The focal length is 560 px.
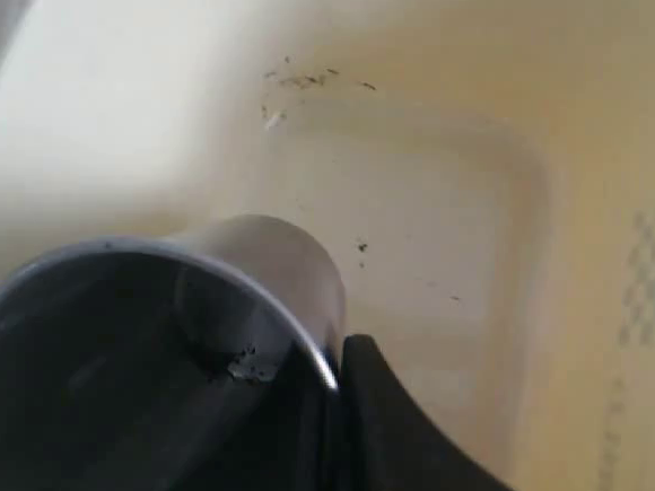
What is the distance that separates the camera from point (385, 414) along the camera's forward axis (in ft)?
0.28

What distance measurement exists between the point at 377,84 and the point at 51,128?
0.16 m

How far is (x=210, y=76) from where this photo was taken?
21.0 cm

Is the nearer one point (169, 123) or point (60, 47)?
point (60, 47)

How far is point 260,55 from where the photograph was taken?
0.755ft

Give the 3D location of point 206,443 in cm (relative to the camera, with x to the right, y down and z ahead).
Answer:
(-3.1, 5.0, 14.4)

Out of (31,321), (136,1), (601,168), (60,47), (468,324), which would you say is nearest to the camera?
(31,321)

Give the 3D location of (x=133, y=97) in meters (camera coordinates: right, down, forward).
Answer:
(-0.059, -0.045, 0.169)

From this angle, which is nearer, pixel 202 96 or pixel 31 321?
pixel 31 321

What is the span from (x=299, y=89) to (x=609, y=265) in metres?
0.15

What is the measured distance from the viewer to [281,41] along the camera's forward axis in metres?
0.23

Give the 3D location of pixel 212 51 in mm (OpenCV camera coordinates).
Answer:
(-42, -71, 203)

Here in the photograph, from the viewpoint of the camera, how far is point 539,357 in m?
0.23

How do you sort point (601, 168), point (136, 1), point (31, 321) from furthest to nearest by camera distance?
point (601, 168) → point (136, 1) → point (31, 321)

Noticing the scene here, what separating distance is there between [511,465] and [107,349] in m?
0.17

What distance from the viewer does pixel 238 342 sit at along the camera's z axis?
0.543 feet

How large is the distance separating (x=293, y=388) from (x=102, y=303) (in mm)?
64

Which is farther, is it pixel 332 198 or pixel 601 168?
pixel 332 198

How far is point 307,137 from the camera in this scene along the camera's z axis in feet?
0.86

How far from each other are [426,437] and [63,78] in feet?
0.40

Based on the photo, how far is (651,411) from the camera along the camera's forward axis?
6.21 inches

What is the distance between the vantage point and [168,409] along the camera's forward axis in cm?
14.8

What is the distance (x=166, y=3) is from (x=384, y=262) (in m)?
0.14
